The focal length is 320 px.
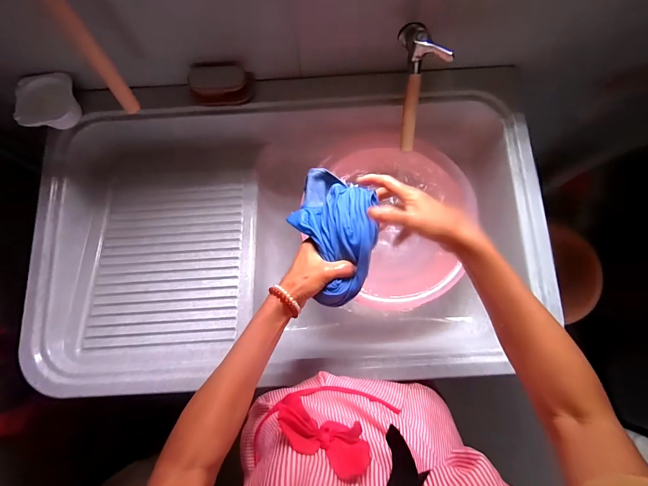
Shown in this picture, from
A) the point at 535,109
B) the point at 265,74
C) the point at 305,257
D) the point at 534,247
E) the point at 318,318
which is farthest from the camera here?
the point at 535,109

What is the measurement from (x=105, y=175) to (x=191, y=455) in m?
0.565

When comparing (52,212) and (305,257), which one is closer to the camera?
(305,257)

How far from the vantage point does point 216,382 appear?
0.350 m

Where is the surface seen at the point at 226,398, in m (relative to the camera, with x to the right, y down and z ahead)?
(-0.101, 0.163, 0.339)

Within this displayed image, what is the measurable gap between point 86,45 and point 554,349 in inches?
25.54

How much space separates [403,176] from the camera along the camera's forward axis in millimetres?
653

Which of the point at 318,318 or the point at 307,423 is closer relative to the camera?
the point at 307,423

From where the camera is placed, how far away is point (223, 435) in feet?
1.087

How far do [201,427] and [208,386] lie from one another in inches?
1.57

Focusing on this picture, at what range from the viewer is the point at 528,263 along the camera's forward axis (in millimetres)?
544

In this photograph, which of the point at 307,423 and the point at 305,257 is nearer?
the point at 307,423

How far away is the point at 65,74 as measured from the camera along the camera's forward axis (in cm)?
56.3

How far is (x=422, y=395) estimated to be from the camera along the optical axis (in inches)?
18.40

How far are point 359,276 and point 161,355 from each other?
376mm

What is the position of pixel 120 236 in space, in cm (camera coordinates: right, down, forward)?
(-39.1, -1.3, 63.5)

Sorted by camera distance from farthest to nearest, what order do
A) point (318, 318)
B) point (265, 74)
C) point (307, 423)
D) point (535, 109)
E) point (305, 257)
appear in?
point (535, 109)
point (318, 318)
point (265, 74)
point (305, 257)
point (307, 423)

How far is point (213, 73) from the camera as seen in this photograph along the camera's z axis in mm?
585

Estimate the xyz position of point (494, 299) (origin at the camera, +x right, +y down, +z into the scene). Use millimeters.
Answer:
(186, 62, 346)

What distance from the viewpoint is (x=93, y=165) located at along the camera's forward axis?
63.0 centimetres

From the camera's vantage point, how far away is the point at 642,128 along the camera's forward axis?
763 mm

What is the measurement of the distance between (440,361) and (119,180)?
0.700 meters

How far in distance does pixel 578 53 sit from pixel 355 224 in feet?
2.998
